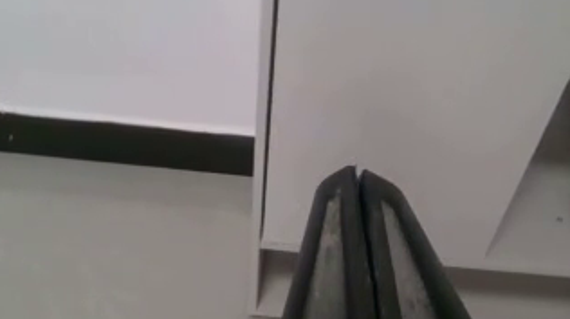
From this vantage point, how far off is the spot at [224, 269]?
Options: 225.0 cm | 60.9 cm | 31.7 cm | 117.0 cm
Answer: 60.9 cm
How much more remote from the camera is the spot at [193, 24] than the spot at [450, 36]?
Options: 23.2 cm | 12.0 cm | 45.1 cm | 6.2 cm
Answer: 23.2 cm
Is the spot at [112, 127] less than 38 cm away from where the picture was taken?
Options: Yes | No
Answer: No
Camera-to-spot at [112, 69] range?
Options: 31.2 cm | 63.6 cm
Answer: 63.6 cm
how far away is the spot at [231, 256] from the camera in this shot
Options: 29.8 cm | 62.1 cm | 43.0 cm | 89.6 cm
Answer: 62.1 cm
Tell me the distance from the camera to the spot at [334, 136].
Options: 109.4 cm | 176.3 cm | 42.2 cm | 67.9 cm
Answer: 42.2 cm
